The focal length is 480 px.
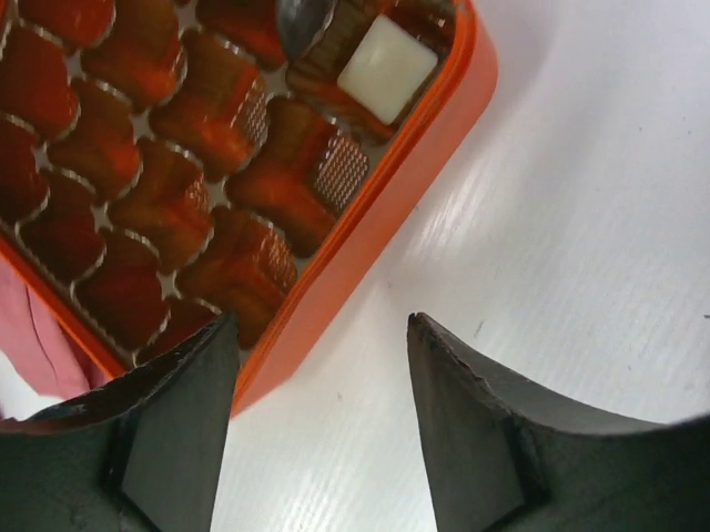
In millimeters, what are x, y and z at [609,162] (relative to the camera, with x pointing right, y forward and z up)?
(84, 164, 34)

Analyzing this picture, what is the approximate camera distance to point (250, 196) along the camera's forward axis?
0.172m

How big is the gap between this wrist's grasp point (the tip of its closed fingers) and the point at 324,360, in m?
0.073

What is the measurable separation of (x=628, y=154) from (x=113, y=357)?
20.7 cm

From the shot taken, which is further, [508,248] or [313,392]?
[313,392]

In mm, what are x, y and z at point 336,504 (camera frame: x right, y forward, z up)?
(-9, 228, -114)

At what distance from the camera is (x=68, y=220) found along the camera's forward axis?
0.728 feet

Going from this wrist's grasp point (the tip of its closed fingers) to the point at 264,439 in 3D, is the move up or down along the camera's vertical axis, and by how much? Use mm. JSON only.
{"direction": "down", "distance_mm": 70}

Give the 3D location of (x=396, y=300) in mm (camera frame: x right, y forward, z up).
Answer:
(17, 200, -14)

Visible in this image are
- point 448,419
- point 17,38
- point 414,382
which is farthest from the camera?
point 17,38

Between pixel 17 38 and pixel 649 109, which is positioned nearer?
pixel 649 109

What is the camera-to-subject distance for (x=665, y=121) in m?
0.156

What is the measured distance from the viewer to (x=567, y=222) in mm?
171

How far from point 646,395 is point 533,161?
0.090 metres

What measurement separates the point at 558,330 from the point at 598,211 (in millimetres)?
44

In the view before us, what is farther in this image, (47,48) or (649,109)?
(47,48)

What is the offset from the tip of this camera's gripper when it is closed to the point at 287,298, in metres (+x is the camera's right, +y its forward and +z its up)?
(-0.011, 0.002, 0.007)

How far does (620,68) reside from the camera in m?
0.158

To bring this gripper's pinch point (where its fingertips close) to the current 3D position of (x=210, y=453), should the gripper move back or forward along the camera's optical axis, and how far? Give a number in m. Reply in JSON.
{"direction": "back", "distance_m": 0.039}

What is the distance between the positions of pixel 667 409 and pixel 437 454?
0.346 feet

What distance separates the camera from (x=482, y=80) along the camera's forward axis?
0.150m

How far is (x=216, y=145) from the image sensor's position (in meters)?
0.196

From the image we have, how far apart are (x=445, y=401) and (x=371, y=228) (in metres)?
0.072

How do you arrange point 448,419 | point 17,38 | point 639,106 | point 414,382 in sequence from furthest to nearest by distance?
1. point 17,38
2. point 639,106
3. point 414,382
4. point 448,419

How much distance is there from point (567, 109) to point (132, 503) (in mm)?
168

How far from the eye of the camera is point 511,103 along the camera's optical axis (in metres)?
0.172

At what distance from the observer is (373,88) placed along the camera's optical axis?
16.5cm
